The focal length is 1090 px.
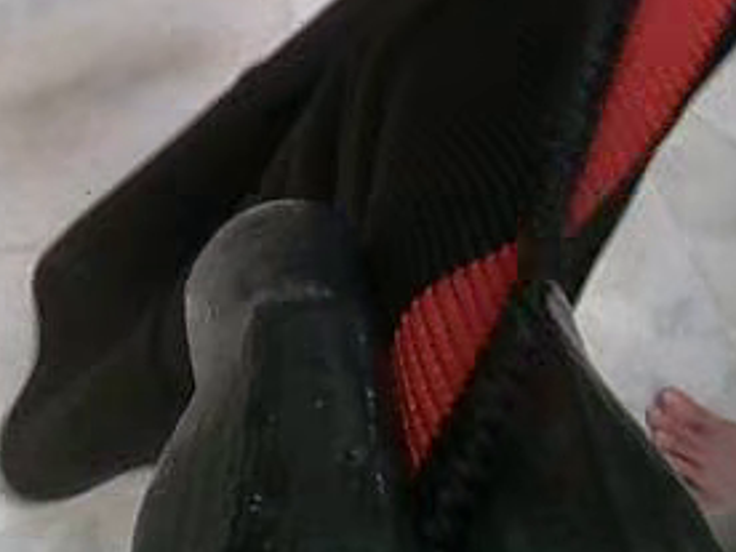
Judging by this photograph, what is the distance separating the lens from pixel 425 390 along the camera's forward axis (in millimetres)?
68

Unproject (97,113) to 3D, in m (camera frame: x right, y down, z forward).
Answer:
(-0.208, -0.124, 0.808)

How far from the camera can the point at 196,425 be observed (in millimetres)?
70

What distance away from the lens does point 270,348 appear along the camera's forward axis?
6.9 cm

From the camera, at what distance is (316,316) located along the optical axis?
0.232ft

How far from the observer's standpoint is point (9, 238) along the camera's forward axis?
0.741m

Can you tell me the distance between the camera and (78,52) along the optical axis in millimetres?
821

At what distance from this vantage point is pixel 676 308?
3.214ft

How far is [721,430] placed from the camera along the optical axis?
915mm

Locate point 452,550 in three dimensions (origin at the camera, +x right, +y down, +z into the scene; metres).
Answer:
(0.004, 0.015, 0.062)

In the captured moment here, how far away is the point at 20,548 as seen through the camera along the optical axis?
673mm

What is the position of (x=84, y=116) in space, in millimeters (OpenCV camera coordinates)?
(-217, -121, 802)
